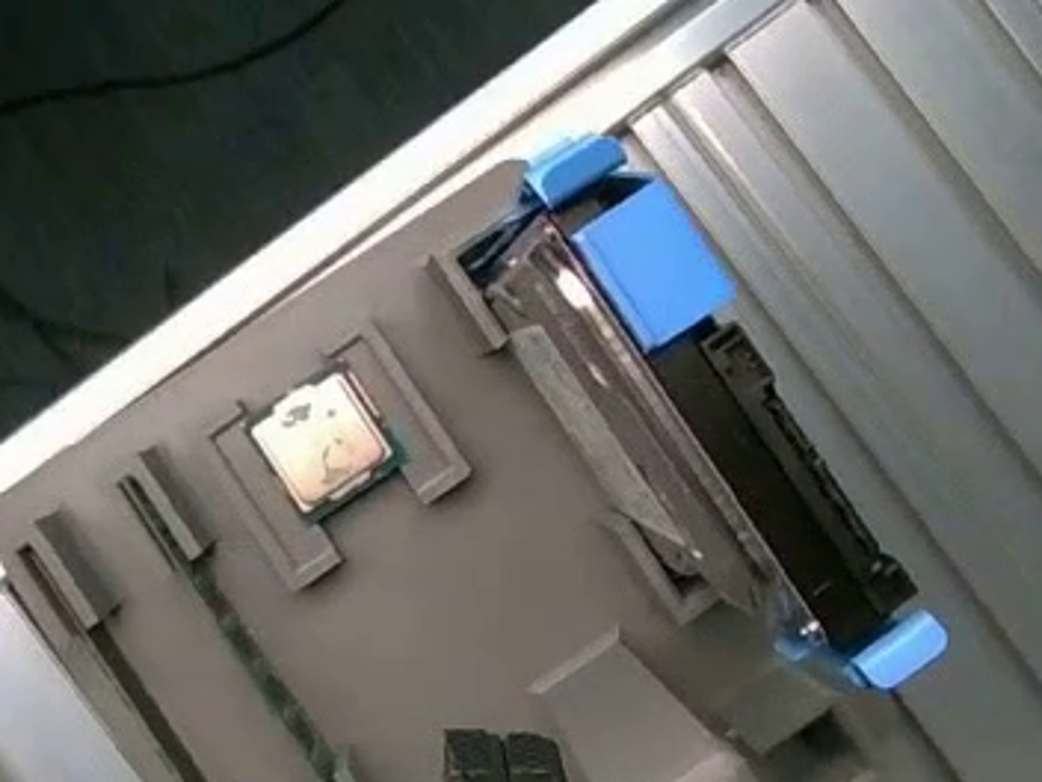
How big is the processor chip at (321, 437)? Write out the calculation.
Real span: about 3.5 cm
Endpoints: (291, 391), (356, 490)
Span in the image = sqrt((356 - 291)^2 + (490 - 391)^2) = 118 px
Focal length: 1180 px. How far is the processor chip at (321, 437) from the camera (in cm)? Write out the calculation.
Depth = focal length * real span / span in the image = 1180 * 3.5 / 118 = 35.0 cm
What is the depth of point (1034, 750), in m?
0.371
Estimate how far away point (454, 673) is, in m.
0.361
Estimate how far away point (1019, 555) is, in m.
0.373
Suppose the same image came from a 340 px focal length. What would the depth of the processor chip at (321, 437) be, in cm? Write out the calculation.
Depth = focal length * real span / span in the image = 340 * 3.5 / 118 = 10.1 cm
